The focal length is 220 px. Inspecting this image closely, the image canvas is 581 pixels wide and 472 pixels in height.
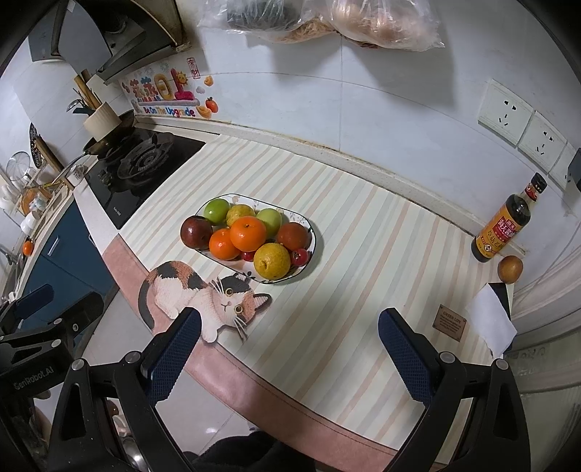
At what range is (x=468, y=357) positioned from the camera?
11.26 inches

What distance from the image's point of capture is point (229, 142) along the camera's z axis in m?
0.65

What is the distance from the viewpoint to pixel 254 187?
0.53 meters

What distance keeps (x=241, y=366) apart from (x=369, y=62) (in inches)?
22.59

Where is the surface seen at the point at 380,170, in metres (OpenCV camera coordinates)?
(0.209, -0.175, 0.466)

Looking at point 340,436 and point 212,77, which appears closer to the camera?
point 340,436

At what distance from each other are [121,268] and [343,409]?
585mm

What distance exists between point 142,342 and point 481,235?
166.8 centimetres

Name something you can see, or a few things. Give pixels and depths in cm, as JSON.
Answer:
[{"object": "oval dish", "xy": [307, 225], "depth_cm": 42.9}, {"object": "yellow citrus", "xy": [271, 260], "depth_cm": 35.3}, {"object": "orange", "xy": [248, 233], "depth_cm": 36.2}, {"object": "cat-shaped mat", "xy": [203, 298], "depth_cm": 40.6}]

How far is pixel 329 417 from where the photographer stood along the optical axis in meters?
0.28

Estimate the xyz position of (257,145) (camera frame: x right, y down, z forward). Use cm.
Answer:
(-9.3, -30.3, 61.9)

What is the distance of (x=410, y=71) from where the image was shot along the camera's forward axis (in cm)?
24.7

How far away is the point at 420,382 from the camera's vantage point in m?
0.07

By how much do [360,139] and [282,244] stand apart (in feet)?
0.96

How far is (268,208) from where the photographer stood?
0.47m

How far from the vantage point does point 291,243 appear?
1.261 ft

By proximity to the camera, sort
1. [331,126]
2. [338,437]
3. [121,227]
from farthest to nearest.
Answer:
[121,227] → [331,126] → [338,437]

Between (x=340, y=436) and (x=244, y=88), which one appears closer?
(x=340, y=436)
